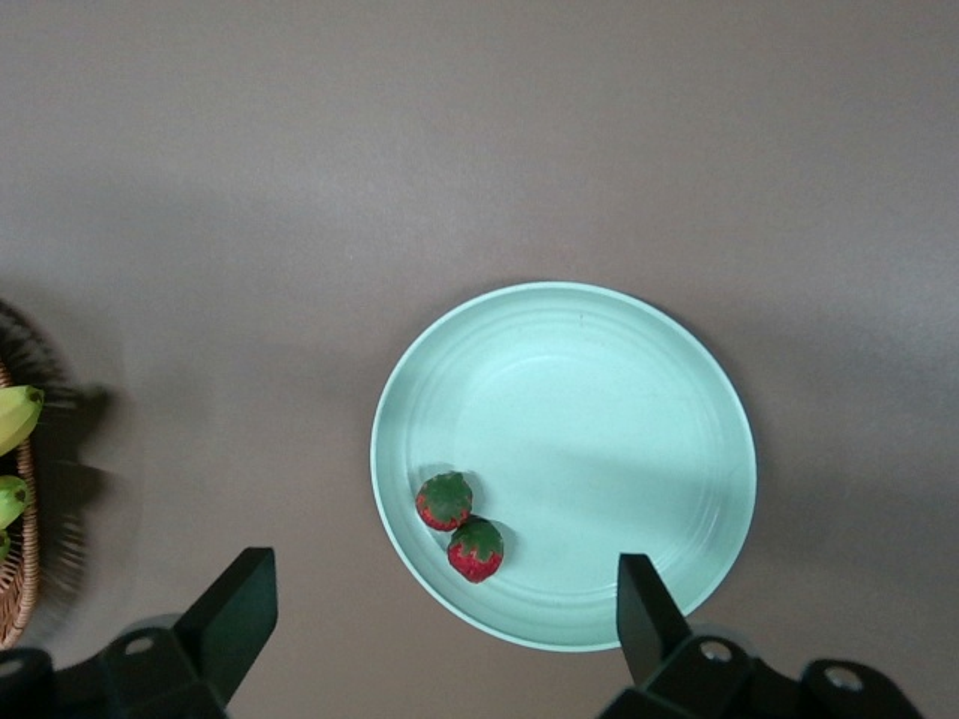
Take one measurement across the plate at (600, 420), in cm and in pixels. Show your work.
Actual size ~ 19.8 cm
Edge pixels: (393, 544), (732, 384)
Size in the image = sqrt((732 - 393)**2 + (544 - 384)**2) = 375 px
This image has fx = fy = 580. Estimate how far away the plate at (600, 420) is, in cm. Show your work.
Depth = focal length * actual size / size in the image = 580 * 19.8 / 375 = 30.6 cm
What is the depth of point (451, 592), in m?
0.33
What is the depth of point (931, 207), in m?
0.27
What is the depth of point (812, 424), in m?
0.29
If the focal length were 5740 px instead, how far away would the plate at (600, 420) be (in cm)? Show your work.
Depth = focal length * actual size / size in the image = 5740 * 19.8 / 375 = 303.1 cm
